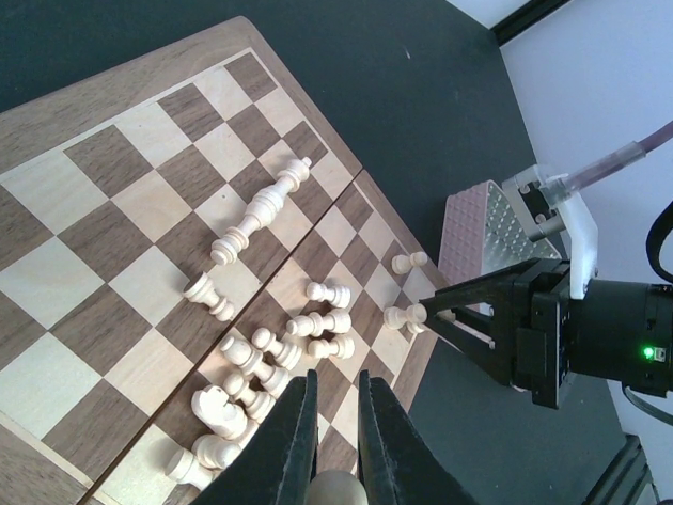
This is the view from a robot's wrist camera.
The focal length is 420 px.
depth reading for the point at (50, 321) (centimetres)	17.6
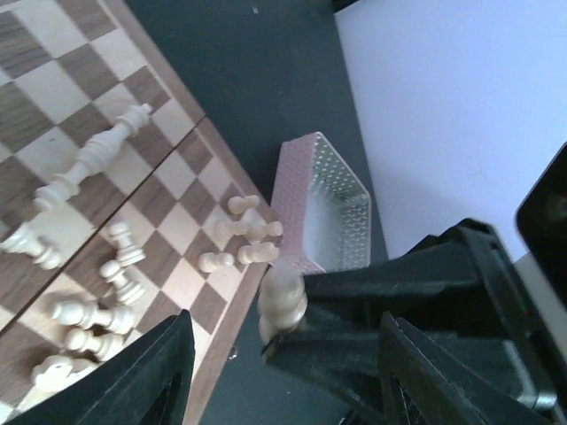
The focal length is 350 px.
depth reading for the point at (189, 380) (centimetres)	9.2
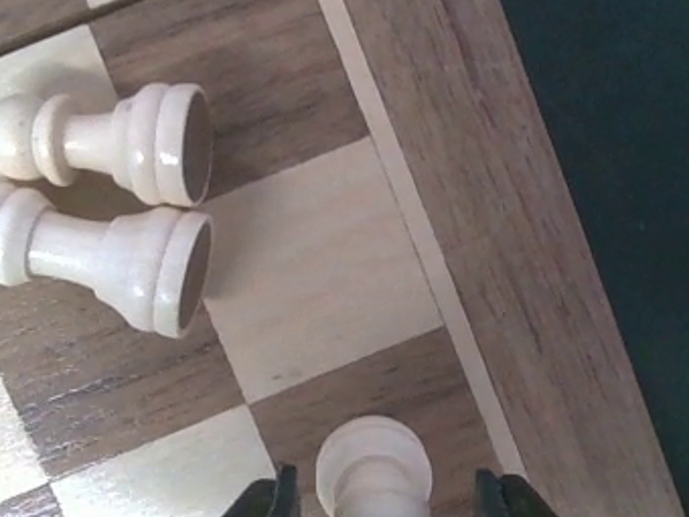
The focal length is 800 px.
depth reading for the point at (341, 359) (centimetres)	11.5
